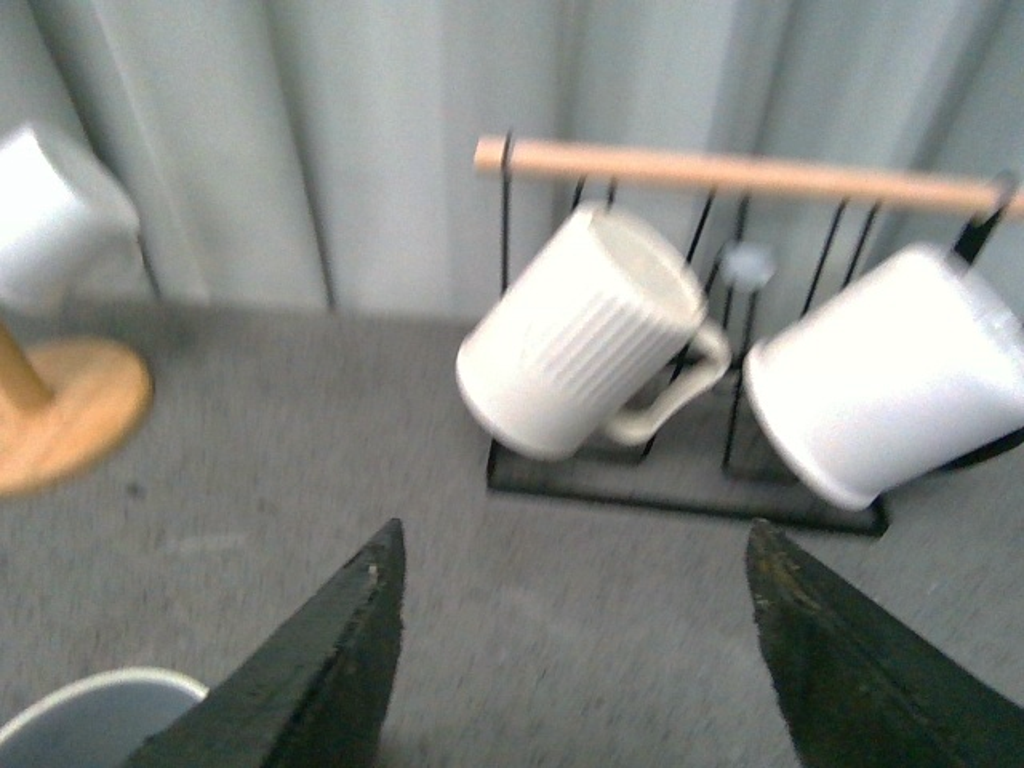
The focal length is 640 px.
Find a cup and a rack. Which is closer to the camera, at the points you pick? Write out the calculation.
Cup: pixel (610, 300), depth ≈ 25.3 cm
Rack: pixel (709, 463), depth ≈ 37.9 cm
Depths: 25.3 < 37.9
Closer to the camera: cup
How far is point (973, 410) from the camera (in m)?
0.25
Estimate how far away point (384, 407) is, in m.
0.42
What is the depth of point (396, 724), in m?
0.28
